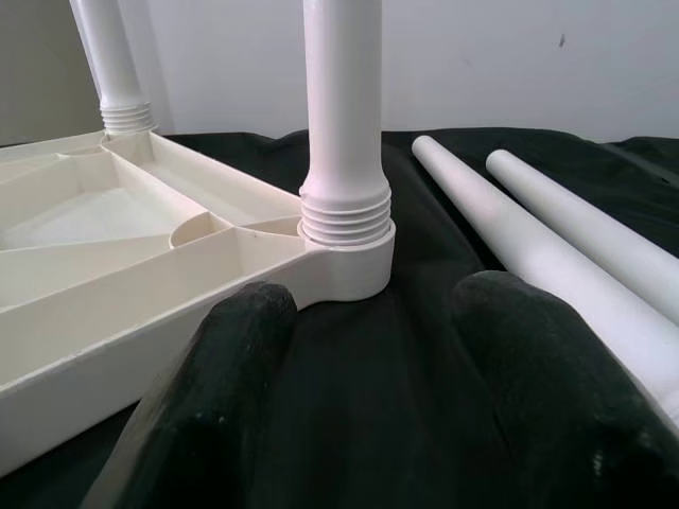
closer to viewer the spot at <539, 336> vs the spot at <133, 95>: spot at <539, 336>
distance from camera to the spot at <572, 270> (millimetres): 217
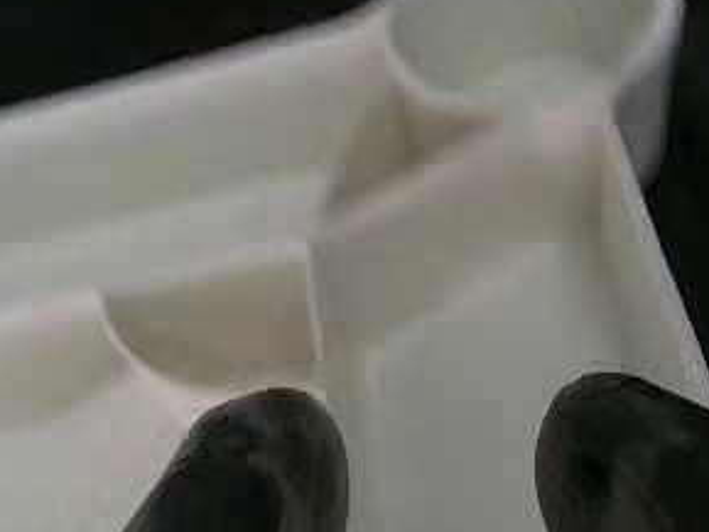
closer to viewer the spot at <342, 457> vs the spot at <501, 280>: spot at <342, 457>
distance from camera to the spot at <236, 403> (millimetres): 87
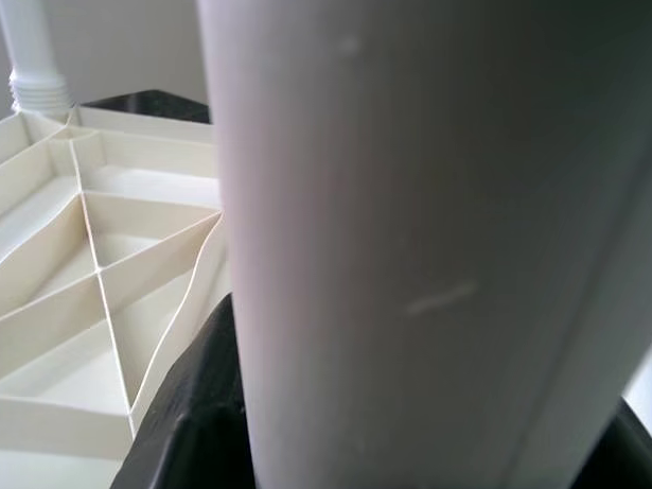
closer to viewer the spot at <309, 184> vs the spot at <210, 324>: spot at <309, 184>
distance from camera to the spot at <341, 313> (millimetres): 51
